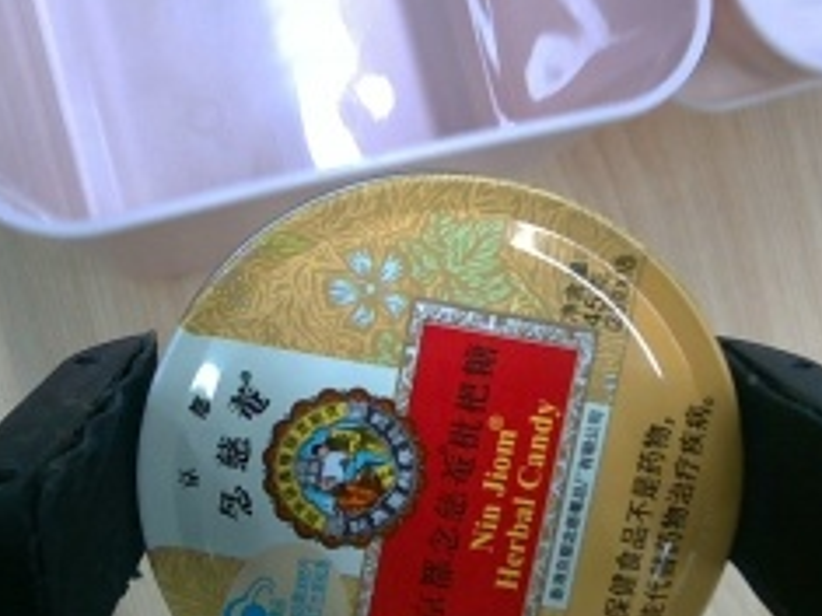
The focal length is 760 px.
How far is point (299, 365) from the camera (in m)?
0.082
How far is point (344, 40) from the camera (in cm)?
27.5
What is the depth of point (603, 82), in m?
0.184
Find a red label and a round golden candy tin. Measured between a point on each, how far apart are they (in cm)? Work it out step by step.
Red label: pixel (494, 379), depth ≈ 8.2 cm
Round golden candy tin: pixel (442, 425), depth ≈ 8.2 cm
Difference in the image plane ≈ 0.7 cm
Depth difference = 8.2 - 8.2 = 0.0 cm
Straight-line distance = sqrt(difference in the image plane^2 + depth difference^2) = sqrt(0.7^2 + 0.0^2) = 0.7 cm
